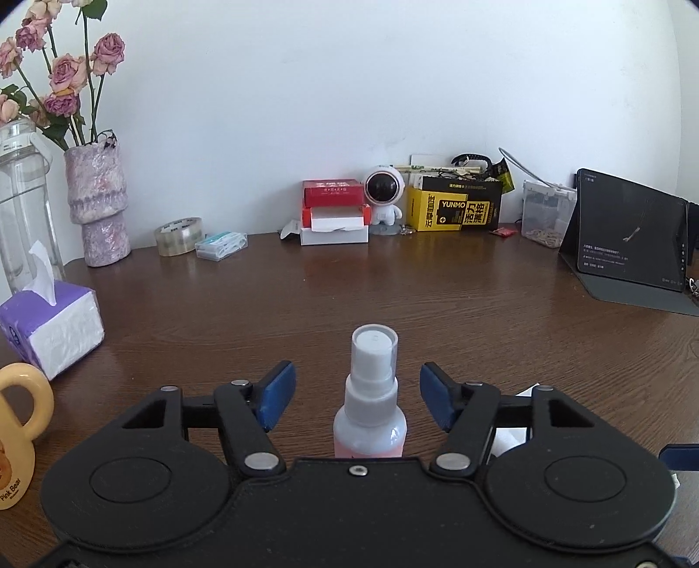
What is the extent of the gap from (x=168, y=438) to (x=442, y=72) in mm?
712

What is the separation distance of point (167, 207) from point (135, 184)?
3.43 inches

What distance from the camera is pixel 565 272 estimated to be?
462 mm

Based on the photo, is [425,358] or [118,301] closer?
[425,358]

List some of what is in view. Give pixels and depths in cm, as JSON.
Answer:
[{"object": "brown desk", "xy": [437, 297], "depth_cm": 38.5}, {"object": "pink spray bottle", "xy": [370, 402], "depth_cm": 12.0}]

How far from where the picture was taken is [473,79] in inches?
22.09

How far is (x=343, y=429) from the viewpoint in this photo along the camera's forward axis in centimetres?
13.0

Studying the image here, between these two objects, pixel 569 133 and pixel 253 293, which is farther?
pixel 569 133

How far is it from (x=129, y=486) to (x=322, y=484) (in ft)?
0.13

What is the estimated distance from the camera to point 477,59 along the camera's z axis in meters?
0.54

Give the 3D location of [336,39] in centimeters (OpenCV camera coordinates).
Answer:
(-4.1, -46.8, 48.3)

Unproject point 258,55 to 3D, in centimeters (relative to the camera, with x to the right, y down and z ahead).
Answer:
(-18.3, -42.7, 46.9)

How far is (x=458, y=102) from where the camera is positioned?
582 millimetres

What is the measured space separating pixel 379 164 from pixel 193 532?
2.133 feet

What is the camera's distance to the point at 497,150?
0.64 m

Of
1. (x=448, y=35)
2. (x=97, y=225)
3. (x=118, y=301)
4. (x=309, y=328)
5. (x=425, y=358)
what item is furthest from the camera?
(x=448, y=35)

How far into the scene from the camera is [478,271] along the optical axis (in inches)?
18.11

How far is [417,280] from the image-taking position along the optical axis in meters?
0.43
